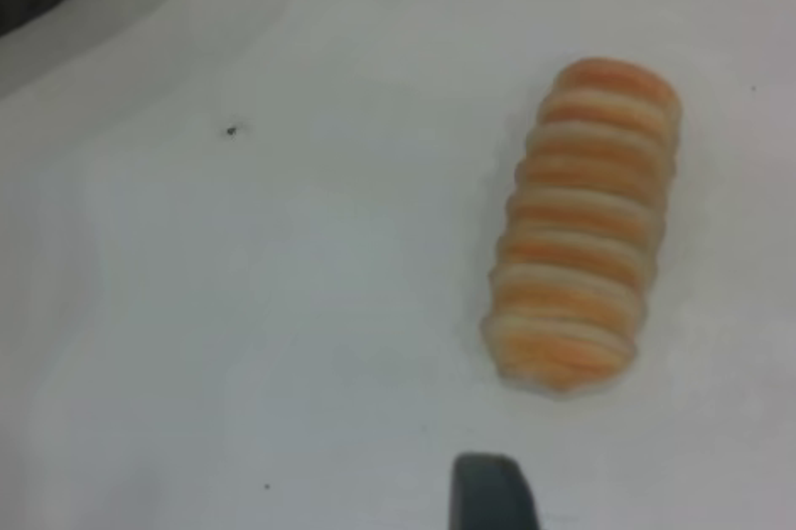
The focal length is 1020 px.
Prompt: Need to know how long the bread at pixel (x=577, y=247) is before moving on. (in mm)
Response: around 147 millimeters

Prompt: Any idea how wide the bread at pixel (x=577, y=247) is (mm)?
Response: 64 millimeters wide.

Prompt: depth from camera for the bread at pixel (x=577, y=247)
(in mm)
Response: The camera is 417 millimeters from the bread at pixel (x=577, y=247).

